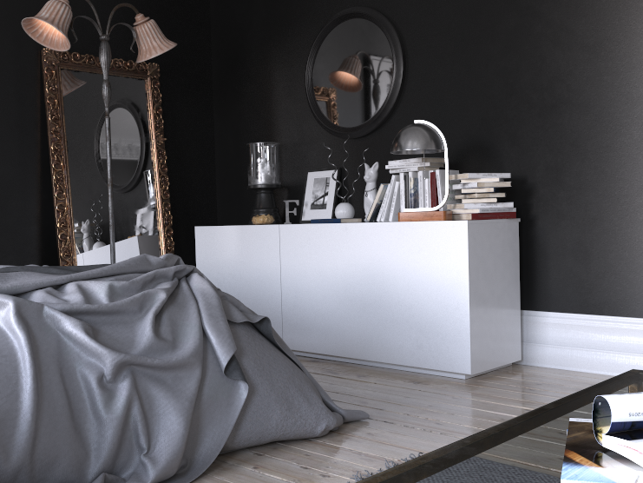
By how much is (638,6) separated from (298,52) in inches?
101

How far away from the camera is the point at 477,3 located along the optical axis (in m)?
4.81

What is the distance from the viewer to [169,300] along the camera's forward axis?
10.1 ft

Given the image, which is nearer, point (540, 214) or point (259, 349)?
point (259, 349)

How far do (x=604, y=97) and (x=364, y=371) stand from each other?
2.06 meters

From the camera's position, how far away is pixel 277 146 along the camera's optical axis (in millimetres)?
5895

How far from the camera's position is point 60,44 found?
16.1ft

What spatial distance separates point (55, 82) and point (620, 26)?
375 cm

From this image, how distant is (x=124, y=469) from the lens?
267 centimetres

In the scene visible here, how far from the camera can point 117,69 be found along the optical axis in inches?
231

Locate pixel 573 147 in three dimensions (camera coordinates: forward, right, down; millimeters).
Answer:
(4432, 1439, -538)

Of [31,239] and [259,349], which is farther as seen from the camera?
[31,239]

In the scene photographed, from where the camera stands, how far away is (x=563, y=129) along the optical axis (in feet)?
14.7

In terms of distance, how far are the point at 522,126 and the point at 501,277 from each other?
36.9 inches

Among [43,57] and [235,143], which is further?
[235,143]

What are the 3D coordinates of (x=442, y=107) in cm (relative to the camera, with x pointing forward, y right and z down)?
(502, 79, -87)

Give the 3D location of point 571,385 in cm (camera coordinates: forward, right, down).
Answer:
(408, 132, 76)

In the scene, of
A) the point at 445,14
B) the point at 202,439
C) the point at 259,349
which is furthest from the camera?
the point at 445,14

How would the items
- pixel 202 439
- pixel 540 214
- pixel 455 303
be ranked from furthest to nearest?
pixel 540 214
pixel 455 303
pixel 202 439

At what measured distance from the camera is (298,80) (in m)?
5.91

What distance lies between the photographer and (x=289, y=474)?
277cm

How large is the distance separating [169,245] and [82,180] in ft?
2.84

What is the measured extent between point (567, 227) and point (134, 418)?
2834mm
